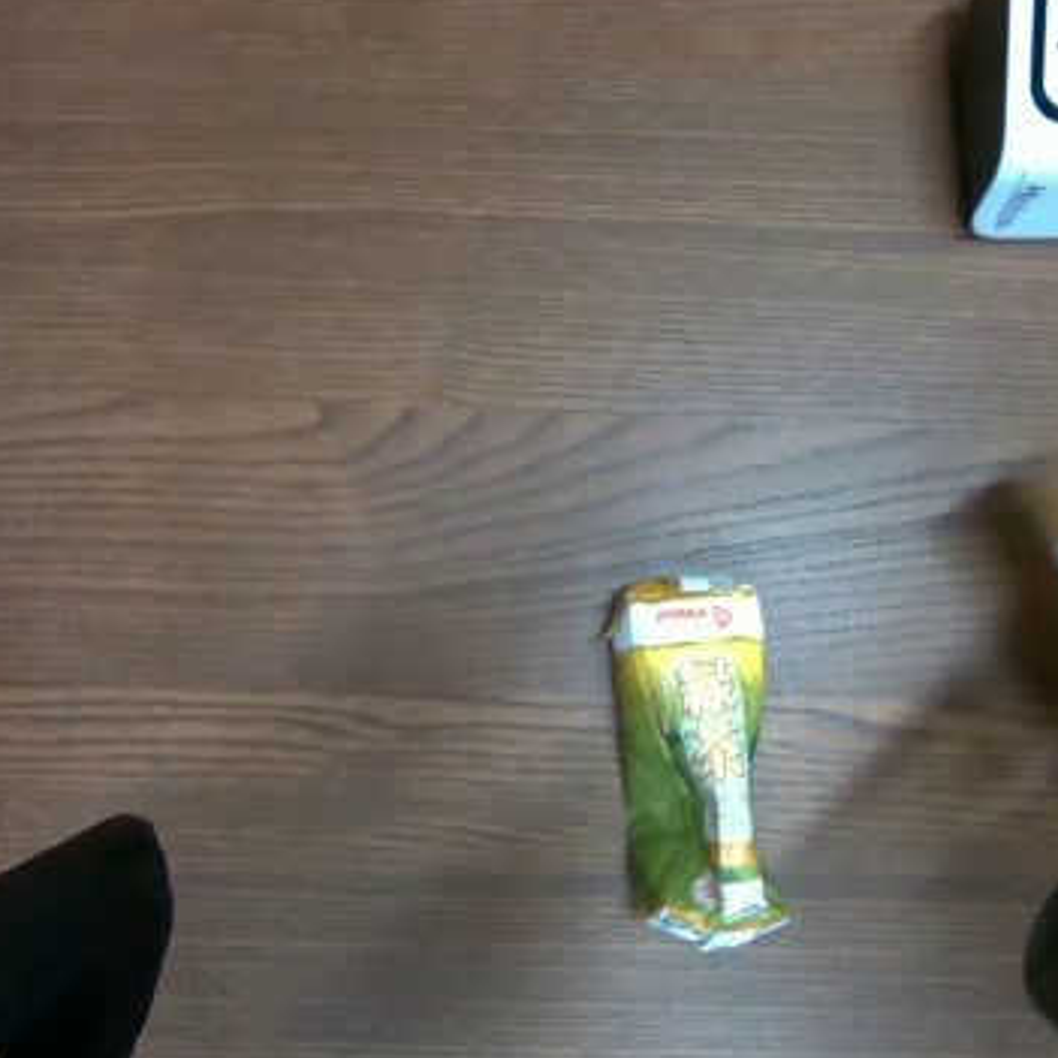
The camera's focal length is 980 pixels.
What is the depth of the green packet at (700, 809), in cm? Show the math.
Physical size ≈ 13.6 cm
Opposite edges: (681, 580), (713, 947)
Apparent size = √((713 - 681)² + (947 - 580)²) = 368 px
Distance from the camera = focal length · physical size / apparent size = 980 · 13.6 / 368 = 36.2 cm
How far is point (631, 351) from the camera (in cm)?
43.0
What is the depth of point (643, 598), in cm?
38.2
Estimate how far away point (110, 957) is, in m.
0.085
